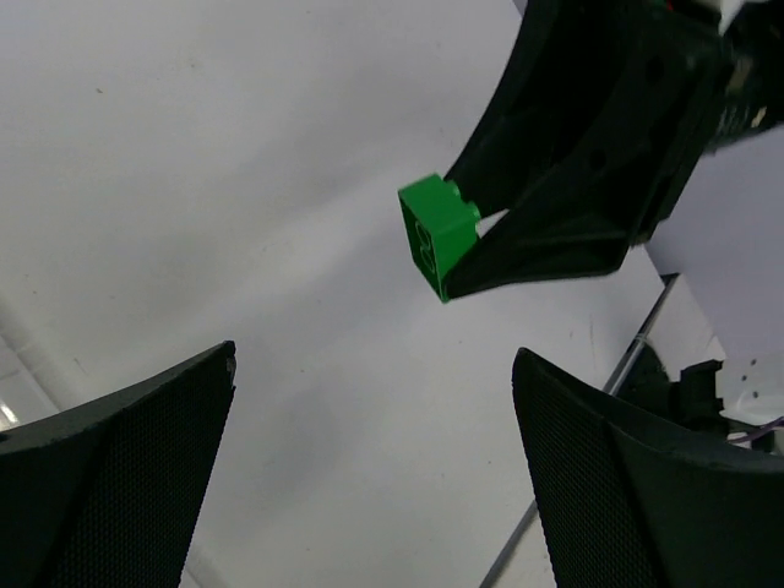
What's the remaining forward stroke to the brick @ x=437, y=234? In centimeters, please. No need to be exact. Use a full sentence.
The forward offset of the brick @ x=437, y=234 from the gripper's fingertips along the tool axis is 6 cm.
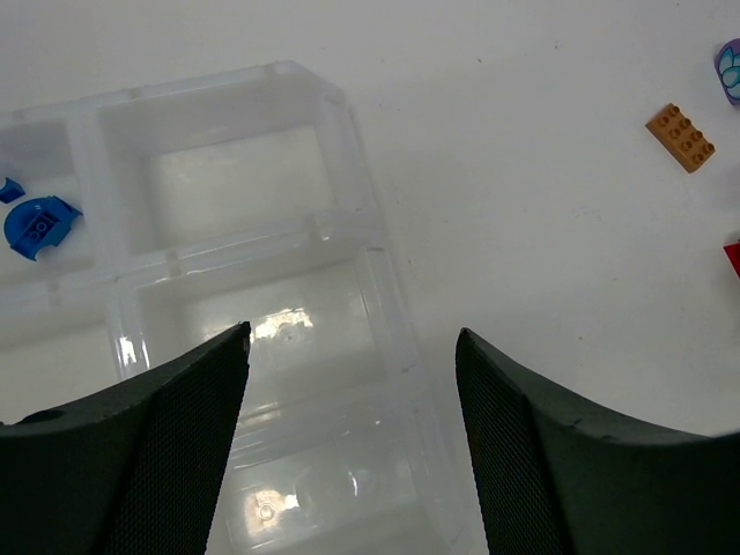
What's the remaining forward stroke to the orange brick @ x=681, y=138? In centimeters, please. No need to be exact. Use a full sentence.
The forward offset of the orange brick @ x=681, y=138 from the gripper's fingertips along the tool axis is 30 cm.
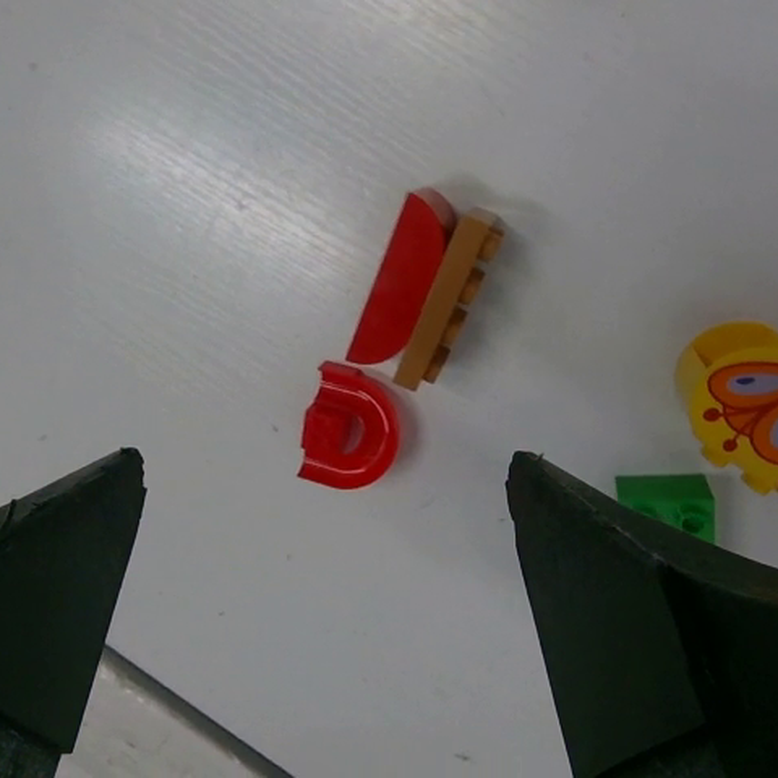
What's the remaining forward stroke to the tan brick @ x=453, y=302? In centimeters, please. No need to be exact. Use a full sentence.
The forward offset of the tan brick @ x=453, y=302 from the gripper's fingertips along the tool axis is 8 cm.
